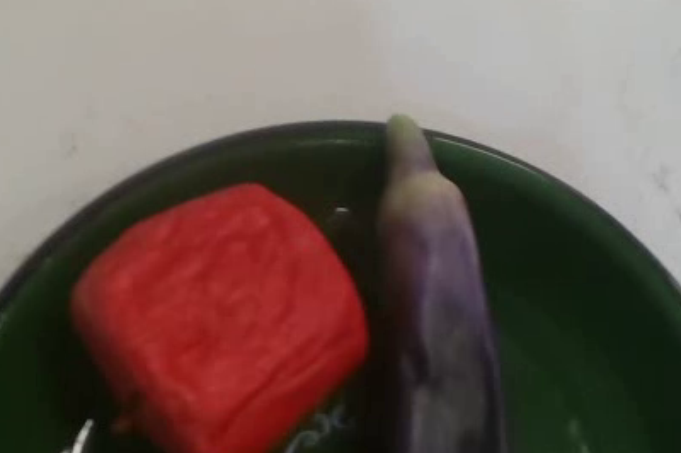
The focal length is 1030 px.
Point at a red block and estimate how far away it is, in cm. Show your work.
Location: (220, 322)
Opposite edges: (125, 408), (317, 230)
Size in pixels = sqrt((317 - 125)^2 + (408 - 230)^2) = 262 px
Actual size: about 6.4 cm
Depth = focal length * actual size / size in pixels = 1030 * 6.4 / 262 = 25.2 cm
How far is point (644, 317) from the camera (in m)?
0.291
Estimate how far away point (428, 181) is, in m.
0.276
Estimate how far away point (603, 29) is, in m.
0.336
